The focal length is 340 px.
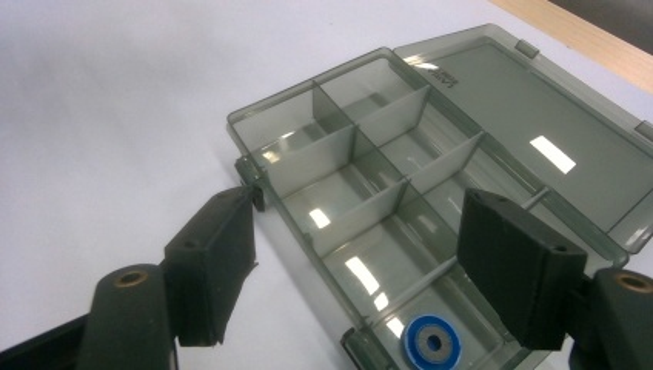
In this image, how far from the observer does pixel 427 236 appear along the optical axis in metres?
0.20

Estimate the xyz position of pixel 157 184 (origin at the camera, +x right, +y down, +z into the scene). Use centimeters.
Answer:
(-11.6, 0.0, 23.1)

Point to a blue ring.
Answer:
(430,344)

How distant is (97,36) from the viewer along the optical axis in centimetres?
31.4

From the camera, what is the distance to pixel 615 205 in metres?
0.23

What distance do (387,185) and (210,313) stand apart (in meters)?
0.16

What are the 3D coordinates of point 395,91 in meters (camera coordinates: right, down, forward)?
(0.055, -0.074, 0.267)

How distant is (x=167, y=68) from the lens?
293 millimetres

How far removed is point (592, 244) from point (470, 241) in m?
0.14

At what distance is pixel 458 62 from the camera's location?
0.29 metres

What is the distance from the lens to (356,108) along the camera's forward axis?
0.27 meters

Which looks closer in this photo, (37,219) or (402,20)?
(37,219)

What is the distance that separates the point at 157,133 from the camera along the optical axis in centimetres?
25.5

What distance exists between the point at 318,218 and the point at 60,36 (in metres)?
0.31

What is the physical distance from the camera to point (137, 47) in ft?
1.01

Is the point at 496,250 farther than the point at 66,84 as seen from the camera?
No

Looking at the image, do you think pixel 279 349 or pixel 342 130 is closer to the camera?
pixel 279 349

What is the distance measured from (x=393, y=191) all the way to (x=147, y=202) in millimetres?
161
